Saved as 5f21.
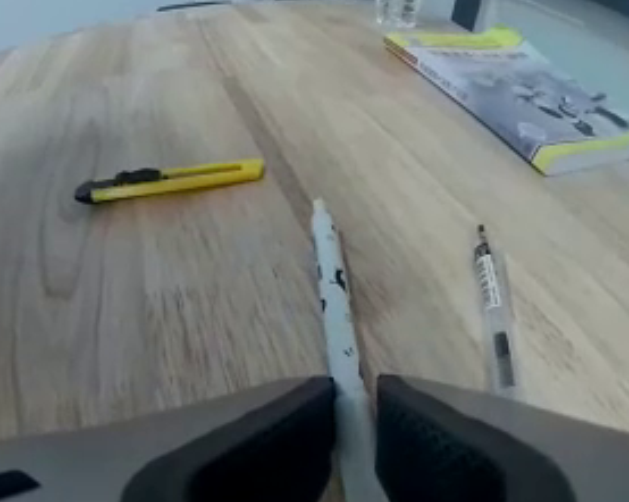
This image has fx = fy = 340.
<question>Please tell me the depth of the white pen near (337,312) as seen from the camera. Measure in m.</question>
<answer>0.131 m</answer>
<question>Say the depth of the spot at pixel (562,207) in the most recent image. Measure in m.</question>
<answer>0.182 m</answer>
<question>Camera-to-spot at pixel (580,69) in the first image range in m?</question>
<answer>0.599 m</answer>
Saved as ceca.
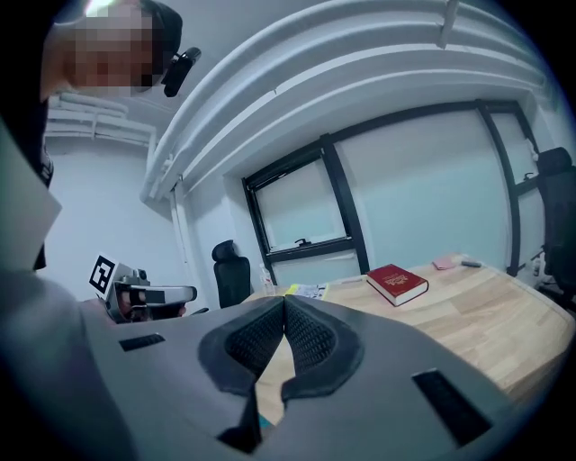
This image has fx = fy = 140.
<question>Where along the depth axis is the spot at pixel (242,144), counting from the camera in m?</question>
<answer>1.086 m</answer>
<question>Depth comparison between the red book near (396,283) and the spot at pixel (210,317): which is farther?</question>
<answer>the red book near (396,283)</answer>
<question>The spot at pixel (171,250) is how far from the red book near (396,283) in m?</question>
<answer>2.072 m</answer>
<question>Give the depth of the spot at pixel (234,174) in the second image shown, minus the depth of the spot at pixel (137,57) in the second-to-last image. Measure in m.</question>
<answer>0.938 m</answer>
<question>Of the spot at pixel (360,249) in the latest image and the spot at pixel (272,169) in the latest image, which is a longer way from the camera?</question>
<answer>the spot at pixel (272,169) in the latest image</answer>
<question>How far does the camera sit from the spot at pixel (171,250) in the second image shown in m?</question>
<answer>1.352 m</answer>
